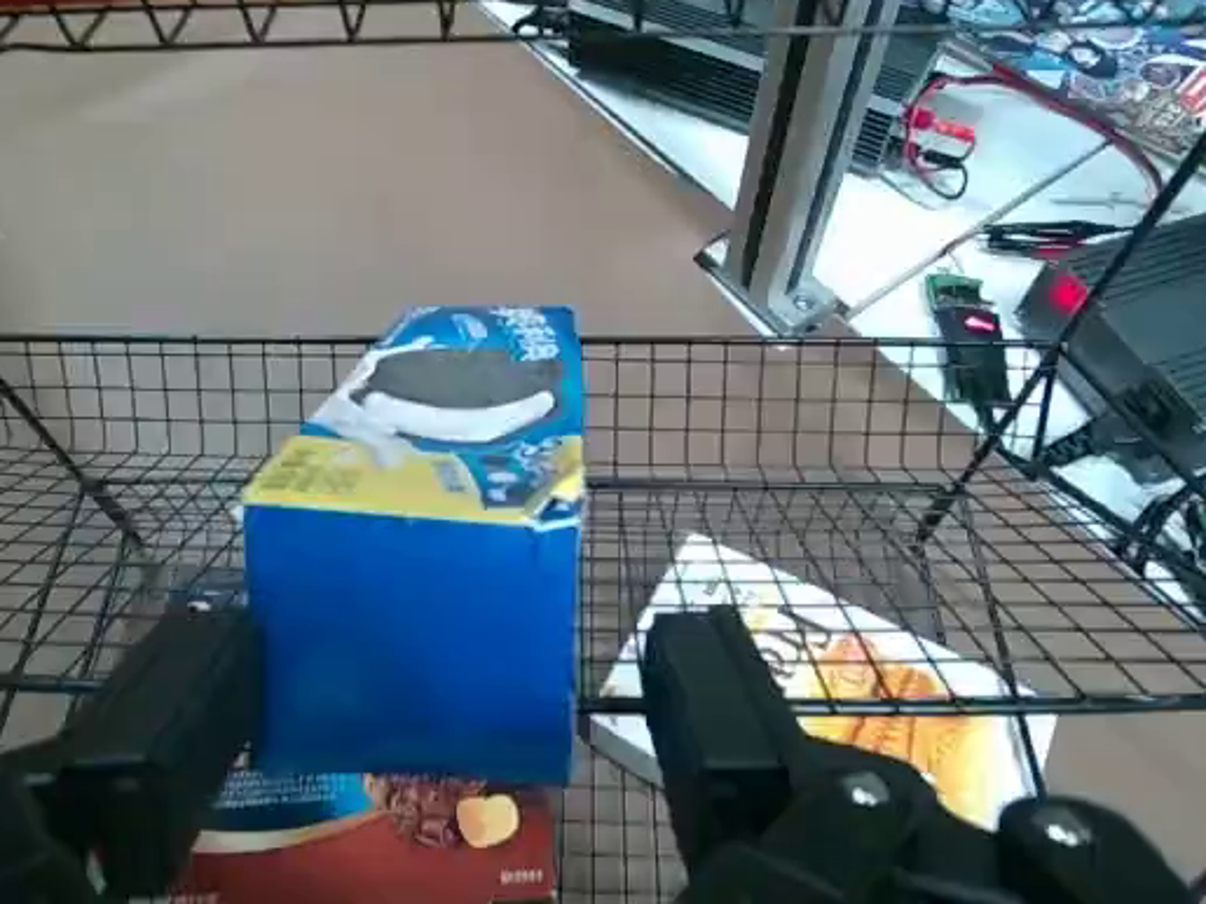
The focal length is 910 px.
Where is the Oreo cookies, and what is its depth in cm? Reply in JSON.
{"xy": [425, 556], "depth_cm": 14.9}
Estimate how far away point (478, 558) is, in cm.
14.9
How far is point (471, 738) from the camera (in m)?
0.155
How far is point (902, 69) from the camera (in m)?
0.573
